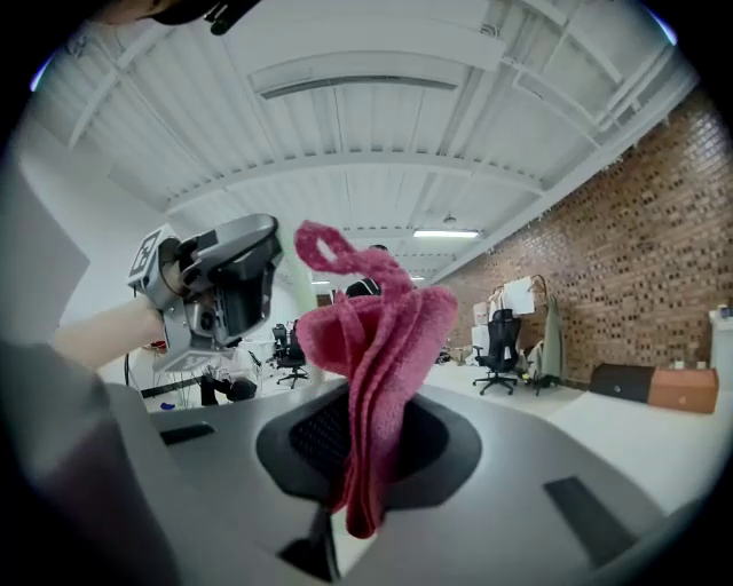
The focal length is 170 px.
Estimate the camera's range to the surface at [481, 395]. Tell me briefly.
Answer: 1.91m, roughly.
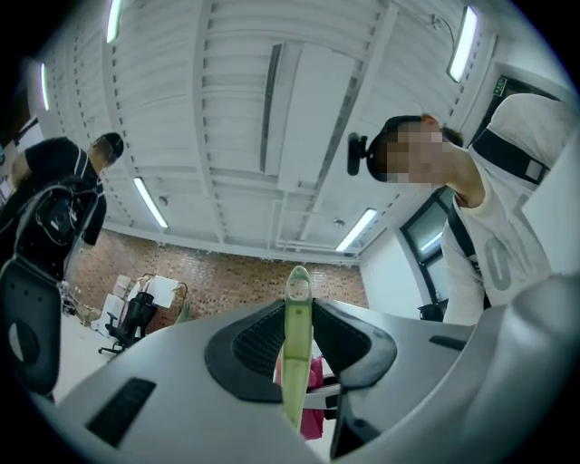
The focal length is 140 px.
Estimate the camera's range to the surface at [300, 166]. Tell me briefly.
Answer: 1.54m, roughly.
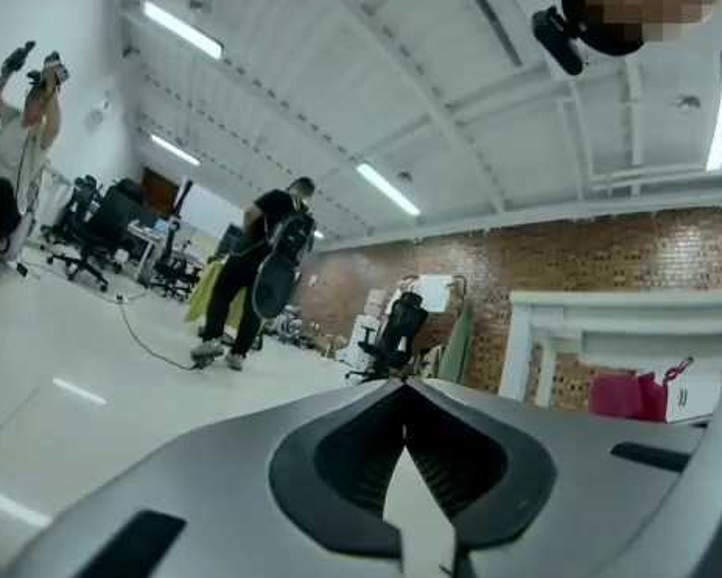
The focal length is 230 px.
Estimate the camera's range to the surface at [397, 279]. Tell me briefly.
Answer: 4.13m, roughly.
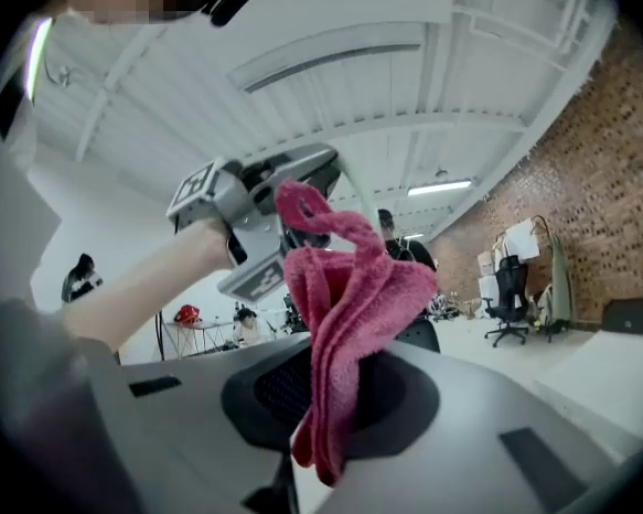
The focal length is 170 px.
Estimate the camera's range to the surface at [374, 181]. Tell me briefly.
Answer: 2.81m, roughly.
